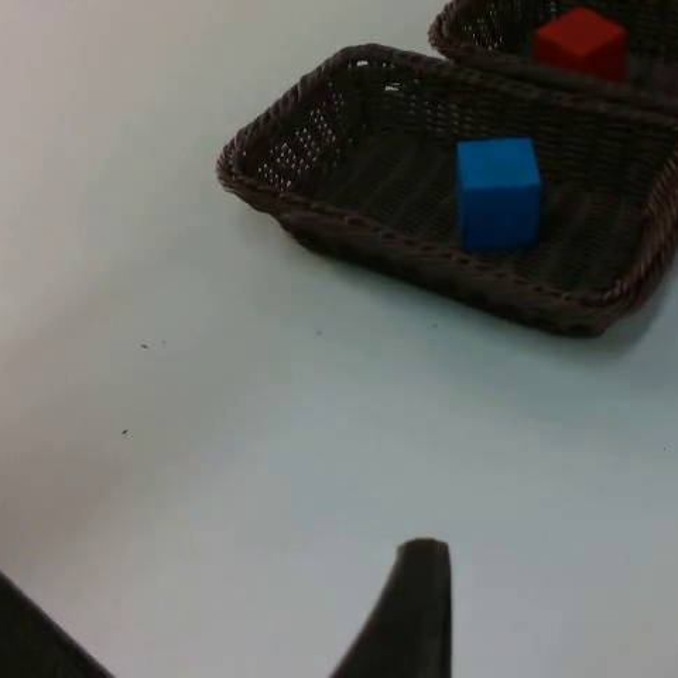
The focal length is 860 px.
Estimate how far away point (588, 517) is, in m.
0.447
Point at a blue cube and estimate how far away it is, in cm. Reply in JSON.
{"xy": [500, 184], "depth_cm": 53.2}
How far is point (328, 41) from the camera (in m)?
0.784
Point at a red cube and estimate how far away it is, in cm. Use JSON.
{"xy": [582, 43], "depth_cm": 63.0}
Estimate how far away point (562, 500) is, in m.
0.454
